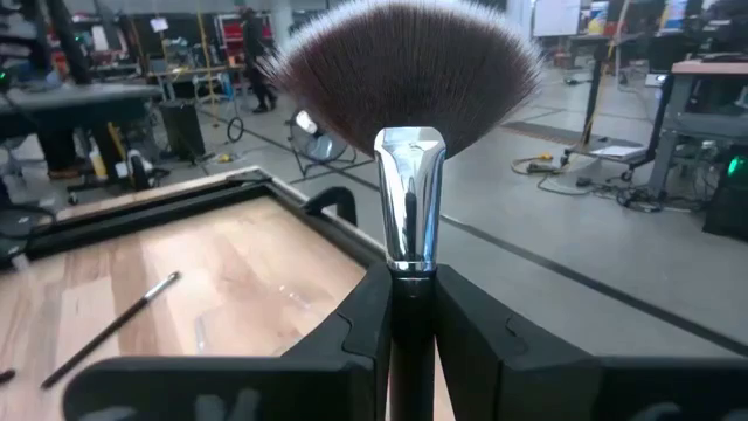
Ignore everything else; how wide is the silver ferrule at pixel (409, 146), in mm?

14 mm

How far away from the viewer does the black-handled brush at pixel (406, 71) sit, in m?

0.094 m

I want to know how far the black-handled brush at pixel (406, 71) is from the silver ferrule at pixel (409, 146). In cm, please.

1.8 cm

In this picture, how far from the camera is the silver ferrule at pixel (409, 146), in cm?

9.5 cm

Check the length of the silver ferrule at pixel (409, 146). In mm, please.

36 mm

